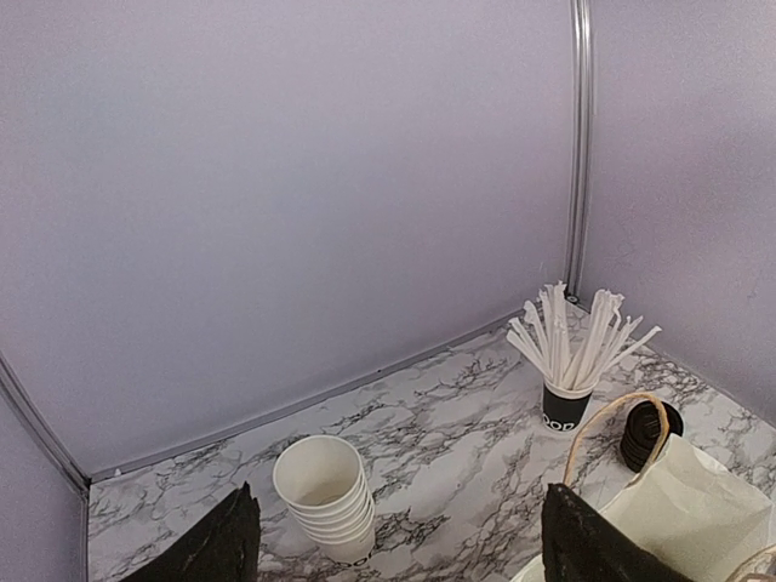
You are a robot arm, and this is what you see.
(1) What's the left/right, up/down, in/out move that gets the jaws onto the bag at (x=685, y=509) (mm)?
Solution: To get to the bag at (x=685, y=509): 247 mm to the right, 184 mm down and 98 mm forward.
